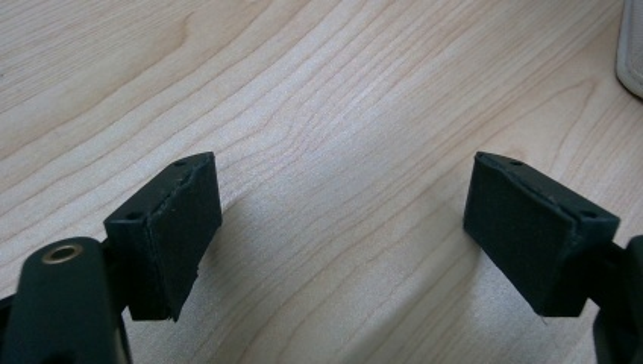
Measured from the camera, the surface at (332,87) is 12 cm away.
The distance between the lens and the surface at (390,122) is 12 cm.
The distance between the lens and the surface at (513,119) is 12 cm.
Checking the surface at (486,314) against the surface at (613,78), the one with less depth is the surface at (486,314).
